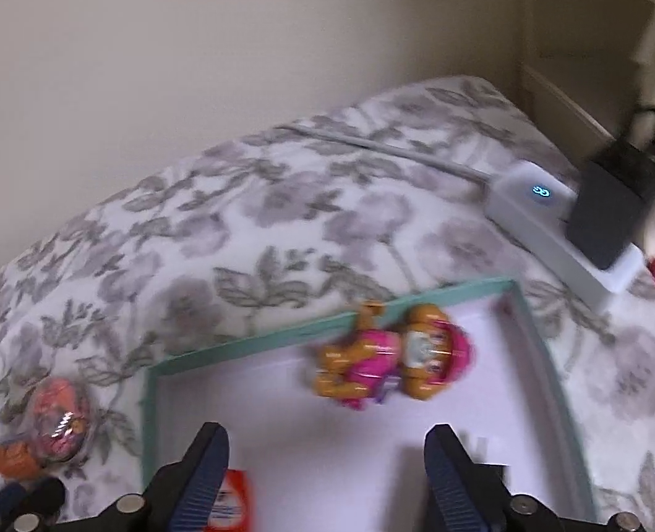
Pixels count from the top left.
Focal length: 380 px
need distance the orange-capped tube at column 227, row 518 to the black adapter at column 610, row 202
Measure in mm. 259 mm
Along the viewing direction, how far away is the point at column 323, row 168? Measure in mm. 334 mm
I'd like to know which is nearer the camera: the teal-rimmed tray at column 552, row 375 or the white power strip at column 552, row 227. the teal-rimmed tray
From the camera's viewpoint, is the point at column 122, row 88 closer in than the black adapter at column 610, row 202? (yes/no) no
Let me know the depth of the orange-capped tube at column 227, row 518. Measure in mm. 160 mm
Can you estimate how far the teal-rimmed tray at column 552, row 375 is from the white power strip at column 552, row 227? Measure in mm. 99 mm
